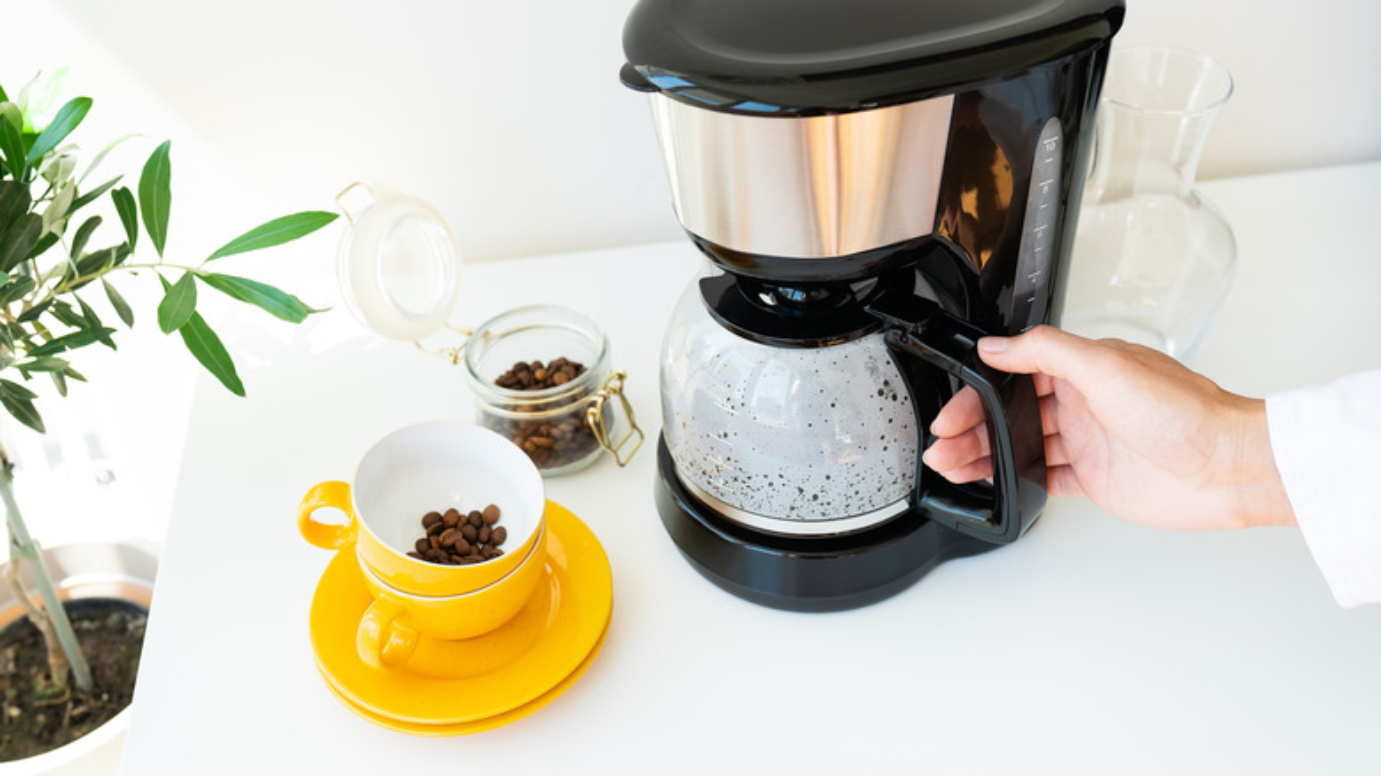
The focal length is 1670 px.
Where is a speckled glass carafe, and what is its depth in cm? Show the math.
Position in the image: (786, 427)
Opposite edges: (663, 371), (912, 482)
Size in pixels = sqrt((912 - 663)**2 + (482 - 371)**2) = 273 px
Actual size ~ 13.2 cm
Distance from the camera = focal length * actual size / size in pixels = 1670 * 13.2 / 273 = 80.7 cm
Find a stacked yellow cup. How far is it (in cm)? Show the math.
Position in the image: (397, 528)
Opposite edges: (369, 663), (486, 429)
Size in pixels = sqrt((486 - 369)**2 + (663 - 429)**2) = 262 px
Actual size ~ 12.8 cm
Distance from the camera = focal length * actual size / size in pixels = 1670 * 12.8 / 262 = 81.6 cm
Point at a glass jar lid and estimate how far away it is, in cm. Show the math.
Position in the image: (397, 264)
Opposite edges: (378, 186), (418, 339)
Size in pixels = sqrt((418 - 378)**2 + (339 - 186)**2) = 158 px
Actual size ~ 8.8 cm
Distance from the camera = focal length * actual size / size in pixels = 1670 * 8.8 / 158 = 93.0 cm
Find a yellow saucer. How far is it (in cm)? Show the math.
Position in the image: (473, 659)
Opposite edges: (328, 681), (611, 606)
Size in pixels = sqrt((611 - 328)**2 + (681 - 606)**2) = 293 px
Actual size ~ 14.3 cm
Distance from the camera = focal length * actual size / size in pixels = 1670 * 14.3 / 293 = 81.5 cm
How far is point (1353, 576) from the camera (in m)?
0.755
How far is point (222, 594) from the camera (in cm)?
86.7
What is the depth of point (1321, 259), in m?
1.052
